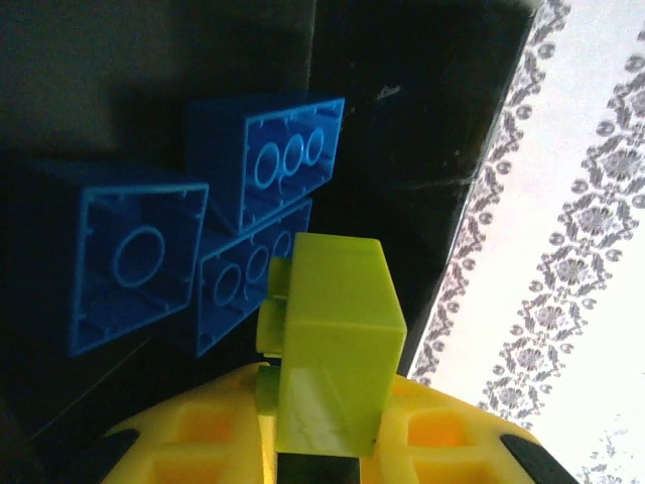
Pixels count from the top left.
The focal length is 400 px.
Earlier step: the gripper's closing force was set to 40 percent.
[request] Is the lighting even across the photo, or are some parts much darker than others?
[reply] Uneven, much darker on the left
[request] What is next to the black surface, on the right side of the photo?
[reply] A white surface with grey floral patterns
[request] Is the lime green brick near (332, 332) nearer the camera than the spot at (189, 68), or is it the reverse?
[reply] The lime green brick near (332, 332).
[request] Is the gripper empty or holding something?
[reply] Holding
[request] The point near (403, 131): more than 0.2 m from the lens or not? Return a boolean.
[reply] False
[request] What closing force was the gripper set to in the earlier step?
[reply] The gripper's closing force was set to 40 percent.
